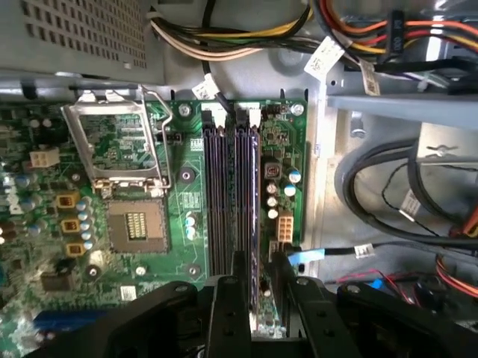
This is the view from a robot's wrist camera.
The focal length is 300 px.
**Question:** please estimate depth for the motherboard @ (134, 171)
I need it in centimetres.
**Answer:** 19.1 centimetres.

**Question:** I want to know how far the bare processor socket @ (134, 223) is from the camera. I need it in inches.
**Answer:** 8.2 inches.

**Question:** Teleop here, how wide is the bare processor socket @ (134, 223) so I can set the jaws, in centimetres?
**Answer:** 4.1 centimetres.

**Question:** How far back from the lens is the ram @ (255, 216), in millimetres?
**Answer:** 190 millimetres.

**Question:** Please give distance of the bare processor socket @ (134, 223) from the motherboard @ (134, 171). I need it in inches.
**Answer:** 1.6 inches.

